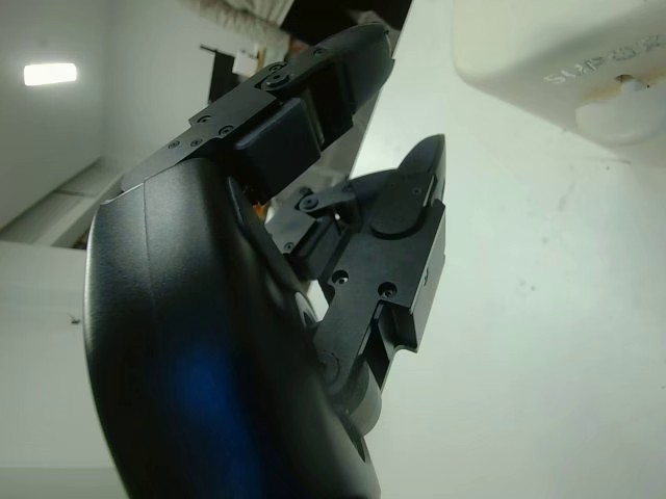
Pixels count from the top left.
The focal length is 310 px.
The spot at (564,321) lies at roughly 0.20 meters from the camera.
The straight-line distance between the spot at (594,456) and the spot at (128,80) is 4.06 meters.
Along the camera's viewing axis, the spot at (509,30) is 0.12 meters out.
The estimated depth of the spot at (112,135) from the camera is 3.40 meters.
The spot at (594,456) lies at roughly 0.17 meters from the camera.
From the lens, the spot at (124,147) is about 3.48 meters away.
